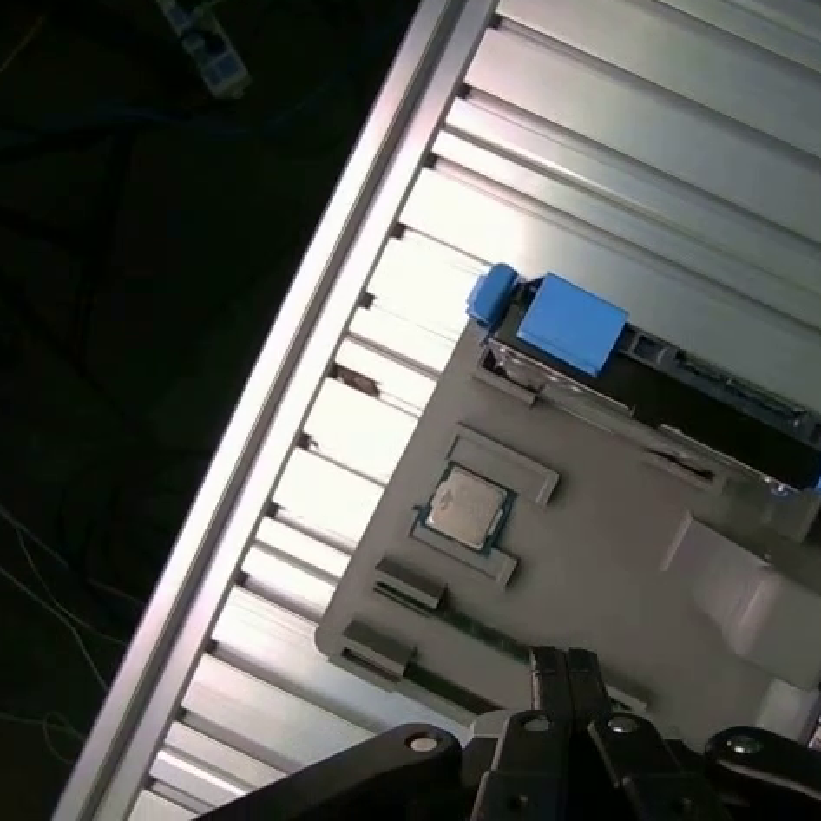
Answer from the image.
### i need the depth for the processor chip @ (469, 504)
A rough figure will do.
The depth is 34 cm.

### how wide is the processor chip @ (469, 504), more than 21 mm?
yes

